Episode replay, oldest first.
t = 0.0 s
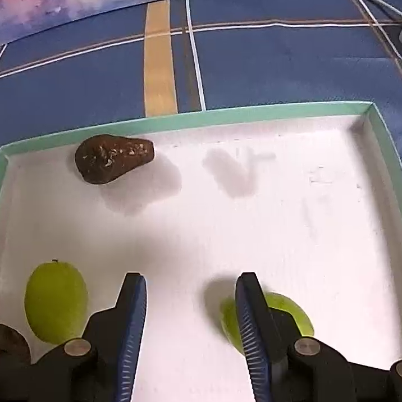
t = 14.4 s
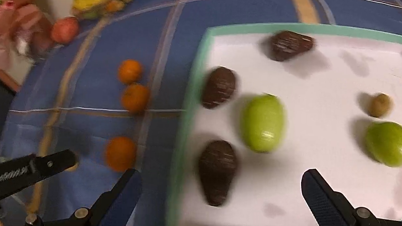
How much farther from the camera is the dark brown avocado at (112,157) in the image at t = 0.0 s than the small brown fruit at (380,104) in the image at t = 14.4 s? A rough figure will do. 3 inches.
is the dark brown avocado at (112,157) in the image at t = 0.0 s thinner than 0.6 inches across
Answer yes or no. No.
